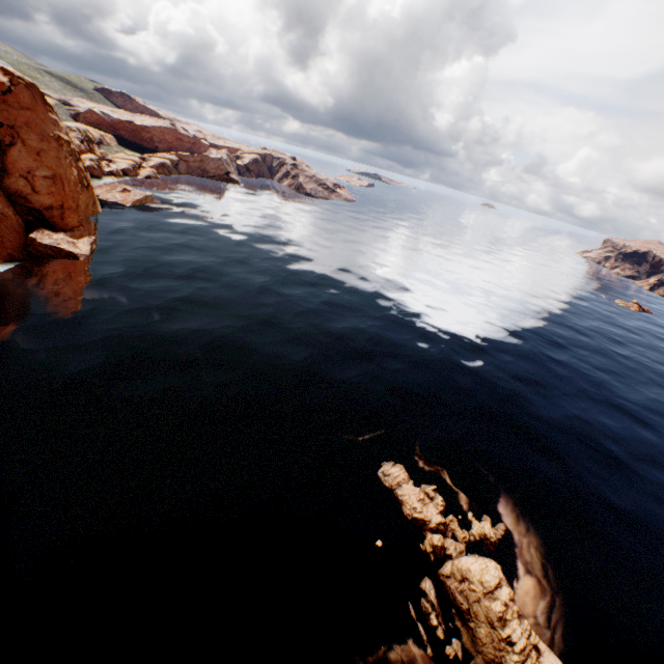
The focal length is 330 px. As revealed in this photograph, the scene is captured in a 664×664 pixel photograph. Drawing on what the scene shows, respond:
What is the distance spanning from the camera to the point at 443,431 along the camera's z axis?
3209 cm

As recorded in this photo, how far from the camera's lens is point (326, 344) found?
40.4 m

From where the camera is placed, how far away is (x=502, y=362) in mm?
47375

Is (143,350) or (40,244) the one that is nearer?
(143,350)

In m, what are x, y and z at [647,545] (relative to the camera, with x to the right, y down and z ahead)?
(24.99, 16.87, 26.27)

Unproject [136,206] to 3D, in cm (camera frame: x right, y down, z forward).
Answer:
(-4065, -2598, 6900)

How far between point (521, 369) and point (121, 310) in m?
51.5

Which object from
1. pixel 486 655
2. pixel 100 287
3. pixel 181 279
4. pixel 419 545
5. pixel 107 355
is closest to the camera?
pixel 486 655

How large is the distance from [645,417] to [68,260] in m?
78.1

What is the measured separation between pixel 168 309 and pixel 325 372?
20.1 meters

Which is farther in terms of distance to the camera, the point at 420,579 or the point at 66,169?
the point at 66,169

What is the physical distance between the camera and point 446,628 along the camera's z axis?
1838cm

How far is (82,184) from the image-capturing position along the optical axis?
53.7 metres

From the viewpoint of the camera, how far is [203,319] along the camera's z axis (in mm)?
39062

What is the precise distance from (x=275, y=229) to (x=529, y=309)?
196 feet

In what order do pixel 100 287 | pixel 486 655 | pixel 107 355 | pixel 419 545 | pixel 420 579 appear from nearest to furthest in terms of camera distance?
pixel 486 655 → pixel 420 579 → pixel 419 545 → pixel 107 355 → pixel 100 287

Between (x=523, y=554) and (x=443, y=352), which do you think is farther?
(x=443, y=352)

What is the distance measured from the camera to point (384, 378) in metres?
37.3

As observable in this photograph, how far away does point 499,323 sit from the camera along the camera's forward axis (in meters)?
60.5

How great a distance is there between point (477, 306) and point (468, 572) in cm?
5391

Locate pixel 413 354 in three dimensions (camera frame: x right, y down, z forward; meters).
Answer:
(10.66, 2.92, 43.47)

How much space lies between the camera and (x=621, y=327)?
251ft

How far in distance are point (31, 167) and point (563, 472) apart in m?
72.7
